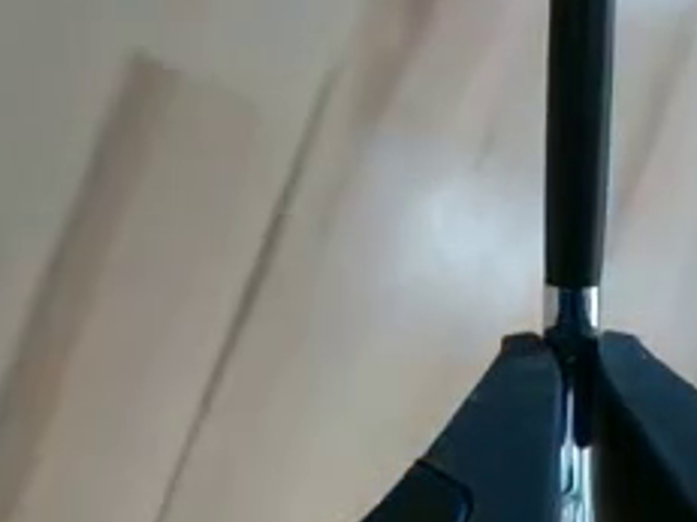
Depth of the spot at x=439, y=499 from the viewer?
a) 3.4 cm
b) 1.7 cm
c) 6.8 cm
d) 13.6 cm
c)

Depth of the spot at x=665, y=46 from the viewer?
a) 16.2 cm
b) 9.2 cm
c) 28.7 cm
c)

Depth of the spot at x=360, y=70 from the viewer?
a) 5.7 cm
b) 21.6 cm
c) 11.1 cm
b)

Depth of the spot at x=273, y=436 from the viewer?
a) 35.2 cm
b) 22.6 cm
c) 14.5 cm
b)

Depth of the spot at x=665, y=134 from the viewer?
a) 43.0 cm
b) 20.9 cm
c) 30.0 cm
c)

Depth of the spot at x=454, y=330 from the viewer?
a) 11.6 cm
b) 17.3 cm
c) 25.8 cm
c)

